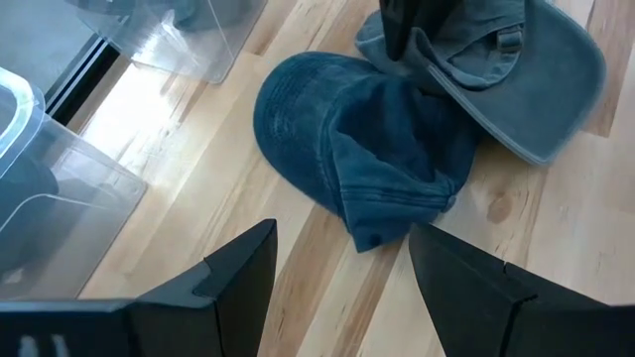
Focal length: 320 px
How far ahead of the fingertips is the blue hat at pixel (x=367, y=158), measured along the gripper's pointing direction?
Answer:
16.0 cm
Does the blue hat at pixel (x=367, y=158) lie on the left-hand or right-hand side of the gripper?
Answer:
right
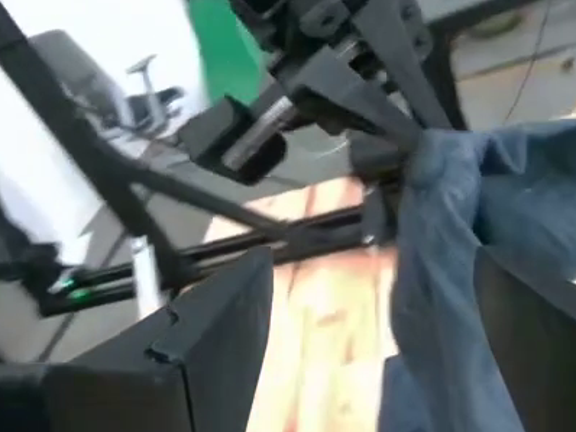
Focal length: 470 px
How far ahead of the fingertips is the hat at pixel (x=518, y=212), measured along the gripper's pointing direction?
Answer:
6.1 cm
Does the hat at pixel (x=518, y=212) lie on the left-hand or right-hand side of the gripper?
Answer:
right
